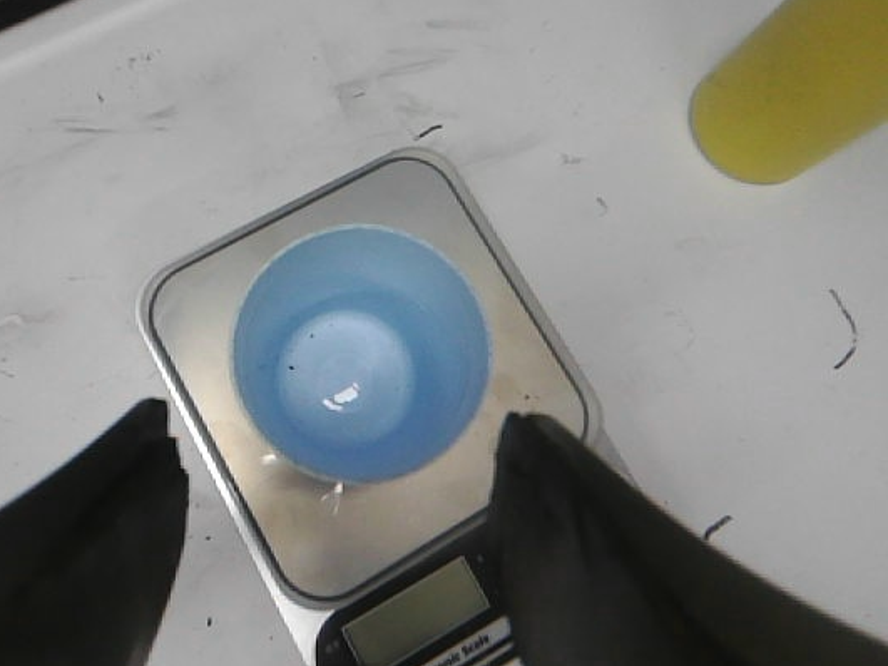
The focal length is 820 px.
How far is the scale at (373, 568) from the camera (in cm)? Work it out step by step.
Actual size ≈ 19.1 cm
Edge pixels: (284, 208), (512, 653)
Size in the image = √((512 - 284)² + (653 - 208)²) = 500 px
Distance from the camera = focal length · actual size / size in the image = 820 · 19.1 / 500 = 31.3 cm
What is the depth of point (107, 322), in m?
0.352
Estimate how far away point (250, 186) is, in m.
0.371
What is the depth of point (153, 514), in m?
0.103
